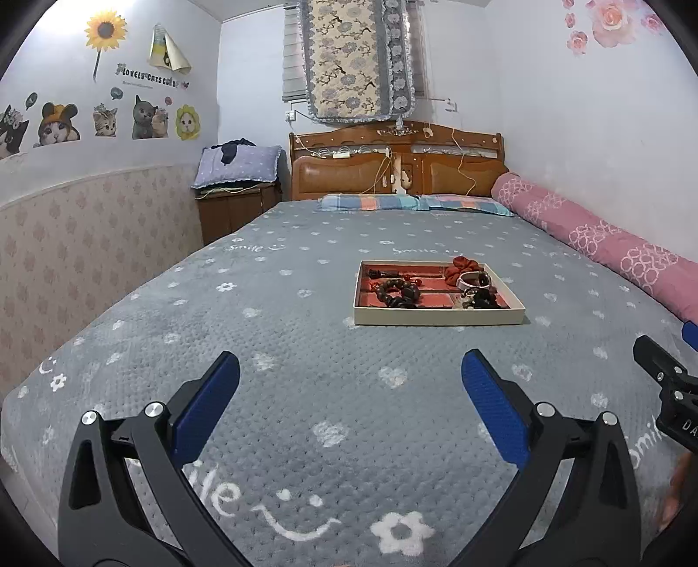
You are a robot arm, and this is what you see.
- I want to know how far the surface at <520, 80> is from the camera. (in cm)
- 125.9 centimetres
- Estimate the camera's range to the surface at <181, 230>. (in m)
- 1.663 metres
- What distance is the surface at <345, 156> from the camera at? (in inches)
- 75.7 inches
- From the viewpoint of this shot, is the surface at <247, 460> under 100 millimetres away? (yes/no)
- no
